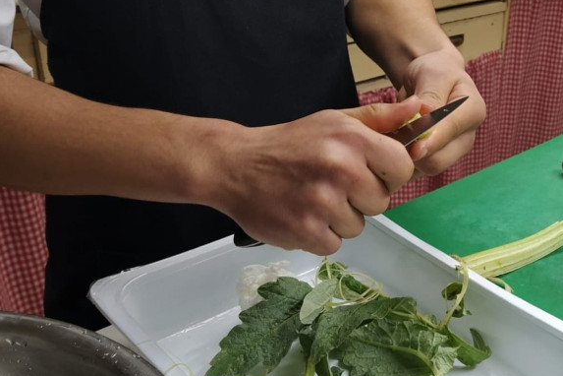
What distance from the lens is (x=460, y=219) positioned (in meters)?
1.10

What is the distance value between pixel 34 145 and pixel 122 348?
10.5 inches

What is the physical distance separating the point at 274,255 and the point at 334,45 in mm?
381

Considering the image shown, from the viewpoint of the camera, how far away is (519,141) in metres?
2.96

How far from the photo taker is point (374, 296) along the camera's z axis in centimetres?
89

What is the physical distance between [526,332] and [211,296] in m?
0.37

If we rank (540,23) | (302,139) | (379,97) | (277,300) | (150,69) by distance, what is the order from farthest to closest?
(540,23), (379,97), (150,69), (277,300), (302,139)

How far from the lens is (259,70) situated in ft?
3.52

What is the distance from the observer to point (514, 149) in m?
2.96

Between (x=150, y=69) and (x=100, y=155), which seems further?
(x=150, y=69)

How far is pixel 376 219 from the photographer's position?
3.15ft

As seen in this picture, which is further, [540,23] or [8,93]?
[540,23]

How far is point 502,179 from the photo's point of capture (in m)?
1.21

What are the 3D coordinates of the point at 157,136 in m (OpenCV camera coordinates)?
(-0.12, -0.05, 0.70)

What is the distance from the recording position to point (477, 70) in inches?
103

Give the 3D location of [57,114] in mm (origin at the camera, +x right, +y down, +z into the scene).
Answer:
(-224, -73, 719)

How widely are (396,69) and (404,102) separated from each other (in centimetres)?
37

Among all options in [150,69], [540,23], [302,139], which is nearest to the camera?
[302,139]

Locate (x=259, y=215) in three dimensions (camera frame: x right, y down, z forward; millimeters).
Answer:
(-20, 25, 685)

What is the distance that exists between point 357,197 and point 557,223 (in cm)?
48

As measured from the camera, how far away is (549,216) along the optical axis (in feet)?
3.64

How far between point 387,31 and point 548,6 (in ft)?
6.05

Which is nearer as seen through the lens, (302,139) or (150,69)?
(302,139)
